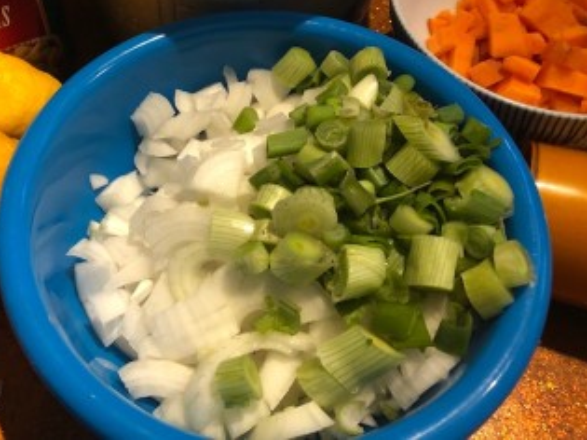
The chopped white onion at (155, 377) — how wide is it in reality? [cm] Use a full sentence.
The physical width of the chopped white onion at (155, 377) comes out to 1.2 cm.

How long is the chopped white onion at (155, 377) in actual size? [cm] Use a full sentence.
Tip to tip, the chopped white onion at (155, 377) measures about 2.2 cm.

3.2 cm: is the sliced green onion at (356, 357) wider than that?
no

Given the sliced green onion at (356, 357) and the chopped carrot at (567, 81), return the one farther from the camera. Use a full sentence.
Looking at the sliced green onion at (356, 357) and the chopped carrot at (567, 81), the one further back is the chopped carrot.

